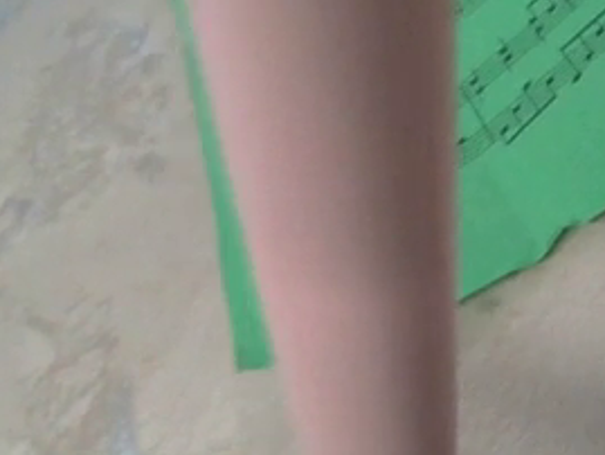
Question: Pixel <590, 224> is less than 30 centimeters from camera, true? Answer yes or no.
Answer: yes

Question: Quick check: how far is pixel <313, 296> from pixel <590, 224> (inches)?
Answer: 5.3 inches

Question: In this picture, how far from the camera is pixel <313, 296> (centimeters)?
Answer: 5.2 centimeters

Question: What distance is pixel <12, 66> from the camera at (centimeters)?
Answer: 42.0 centimeters

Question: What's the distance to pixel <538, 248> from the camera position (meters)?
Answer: 0.176 meters

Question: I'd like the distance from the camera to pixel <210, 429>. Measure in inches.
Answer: 8.4 inches

